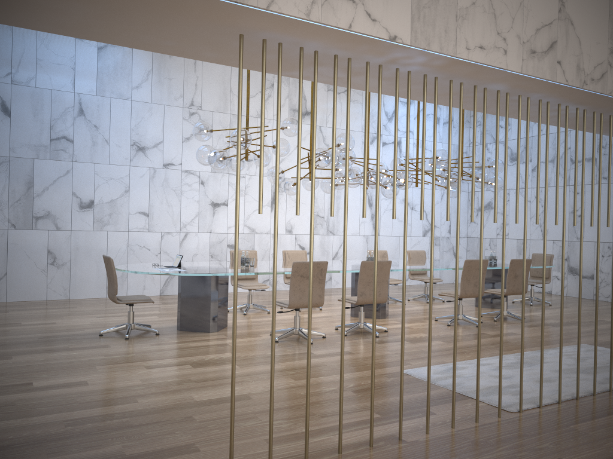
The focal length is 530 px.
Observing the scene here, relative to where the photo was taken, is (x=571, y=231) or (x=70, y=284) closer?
(x=70, y=284)

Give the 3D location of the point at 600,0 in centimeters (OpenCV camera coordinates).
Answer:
(227, -177, 410)

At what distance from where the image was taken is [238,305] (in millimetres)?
8699

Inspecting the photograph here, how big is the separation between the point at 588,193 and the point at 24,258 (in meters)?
11.4

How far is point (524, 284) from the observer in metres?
4.11

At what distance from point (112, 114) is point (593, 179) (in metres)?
8.31

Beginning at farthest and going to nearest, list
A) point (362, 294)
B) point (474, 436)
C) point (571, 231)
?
point (571, 231), point (362, 294), point (474, 436)

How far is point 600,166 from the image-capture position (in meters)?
4.59

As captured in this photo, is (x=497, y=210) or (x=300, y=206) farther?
(x=497, y=210)

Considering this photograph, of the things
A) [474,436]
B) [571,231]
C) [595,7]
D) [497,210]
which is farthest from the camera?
[497,210]

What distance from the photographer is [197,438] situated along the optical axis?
3.47 metres

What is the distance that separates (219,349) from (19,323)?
10.5 feet

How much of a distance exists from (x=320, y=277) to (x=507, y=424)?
10.1 ft

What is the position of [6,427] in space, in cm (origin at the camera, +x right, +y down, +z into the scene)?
(-202, 134, 357)

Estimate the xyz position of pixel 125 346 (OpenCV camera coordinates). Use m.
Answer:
(-2.06, 1.33, 6.03)

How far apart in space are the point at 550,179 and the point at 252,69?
10586mm

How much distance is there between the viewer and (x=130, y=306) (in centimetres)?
673

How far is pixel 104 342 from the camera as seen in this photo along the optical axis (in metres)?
6.19

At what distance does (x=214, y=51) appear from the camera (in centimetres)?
337

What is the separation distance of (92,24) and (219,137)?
8086 millimetres

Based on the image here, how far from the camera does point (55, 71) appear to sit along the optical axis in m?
9.45

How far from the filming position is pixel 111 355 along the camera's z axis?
558 cm

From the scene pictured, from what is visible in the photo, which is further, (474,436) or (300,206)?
(300,206)
